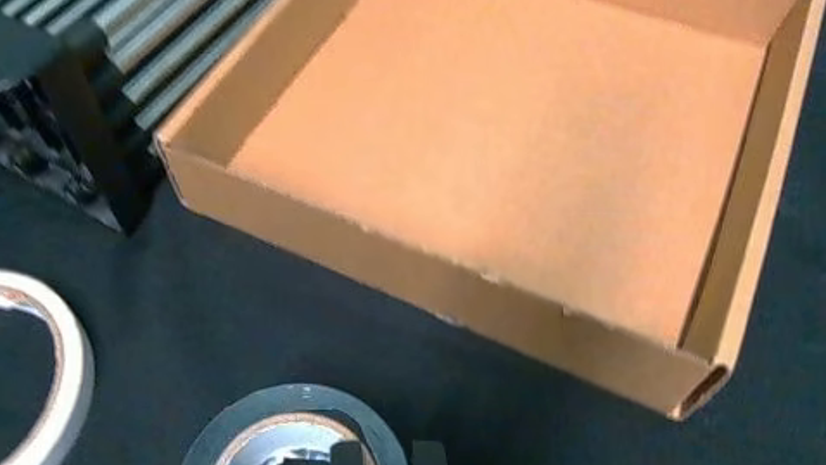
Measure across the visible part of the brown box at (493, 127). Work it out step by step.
True span ~ 19.9 cm
Edge pixels: (227, 59), (776, 201)
Span in pixels = sqrt((776 - 227)**2 + (201 - 59)**2) = 567 px
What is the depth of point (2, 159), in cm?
28.9
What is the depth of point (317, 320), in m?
0.243
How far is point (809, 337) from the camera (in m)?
0.230
